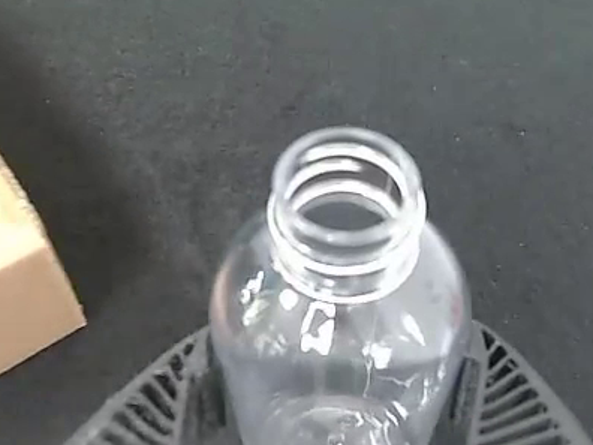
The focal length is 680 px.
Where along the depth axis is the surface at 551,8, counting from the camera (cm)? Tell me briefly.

Depth: 27.8 cm.

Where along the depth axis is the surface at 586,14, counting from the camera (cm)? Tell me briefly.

Depth: 27.7 cm.

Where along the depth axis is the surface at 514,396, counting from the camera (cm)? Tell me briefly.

Depth: 11.1 cm.

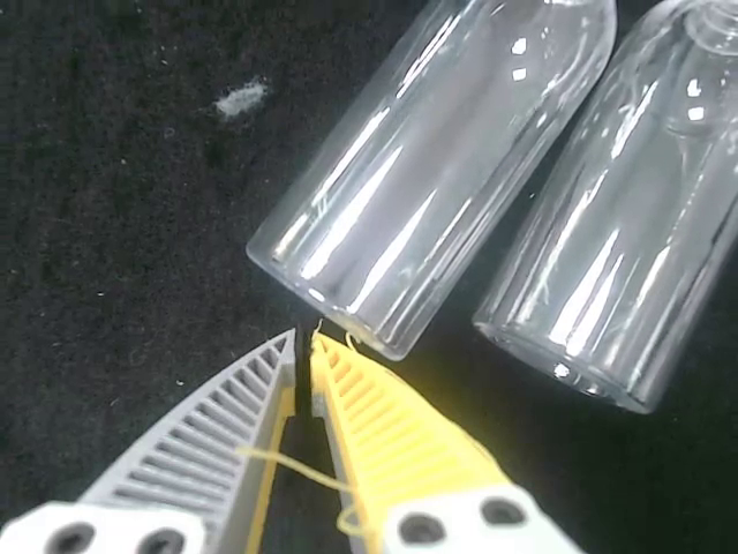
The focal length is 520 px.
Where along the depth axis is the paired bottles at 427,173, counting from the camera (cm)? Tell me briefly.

Depth: 12.7 cm.

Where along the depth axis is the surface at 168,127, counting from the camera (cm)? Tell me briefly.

Depth: 14.0 cm.

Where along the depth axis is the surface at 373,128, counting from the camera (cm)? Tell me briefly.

Depth: 13.2 cm.

